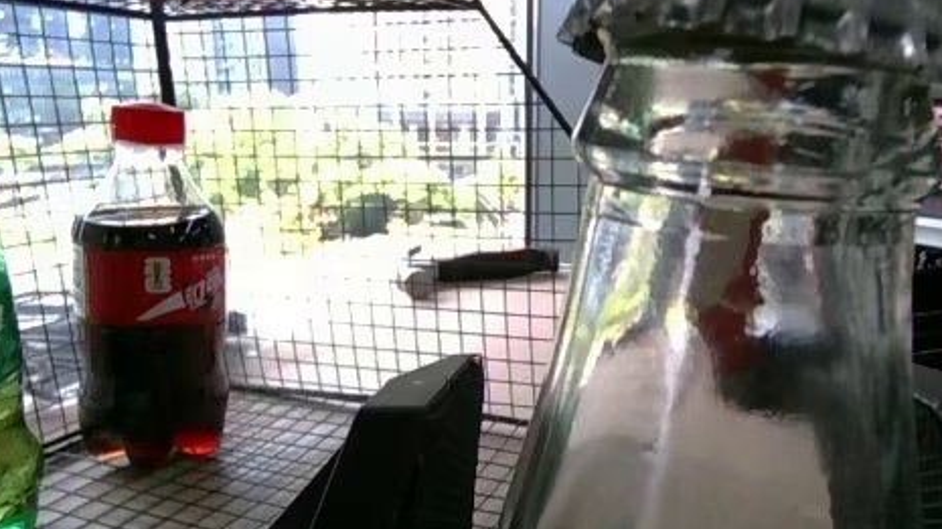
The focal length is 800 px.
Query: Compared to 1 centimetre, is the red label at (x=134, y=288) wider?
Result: Yes
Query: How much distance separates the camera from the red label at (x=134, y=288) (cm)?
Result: 33.5 centimetres
